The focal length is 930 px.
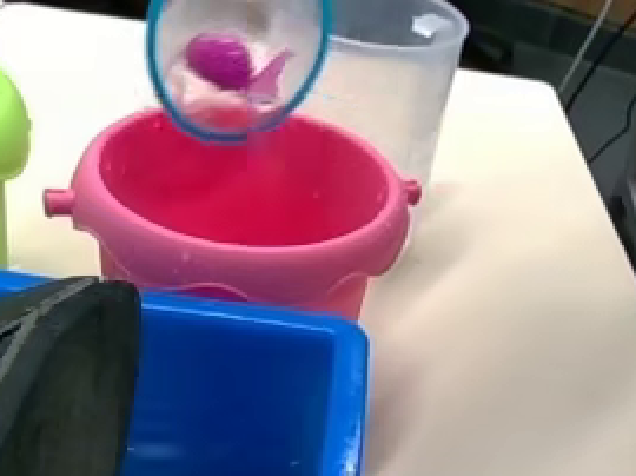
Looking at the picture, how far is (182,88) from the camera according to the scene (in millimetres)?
350

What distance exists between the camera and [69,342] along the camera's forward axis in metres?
0.08

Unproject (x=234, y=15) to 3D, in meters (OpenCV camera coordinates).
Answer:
(-0.030, -0.079, 0.351)

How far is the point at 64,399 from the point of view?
7.5cm

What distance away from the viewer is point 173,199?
0.37m

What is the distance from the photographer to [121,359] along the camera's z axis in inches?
3.68

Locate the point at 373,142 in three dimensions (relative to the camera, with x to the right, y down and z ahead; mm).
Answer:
(27, -44, 445)

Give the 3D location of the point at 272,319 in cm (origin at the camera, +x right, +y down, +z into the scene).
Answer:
(-1.3, 2.5, 27.7)

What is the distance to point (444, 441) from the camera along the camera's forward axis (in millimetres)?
353

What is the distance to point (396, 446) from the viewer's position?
34.7cm

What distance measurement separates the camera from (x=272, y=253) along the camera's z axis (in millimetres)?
305

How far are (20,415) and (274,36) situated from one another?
0.986ft

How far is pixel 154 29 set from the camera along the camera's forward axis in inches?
13.34
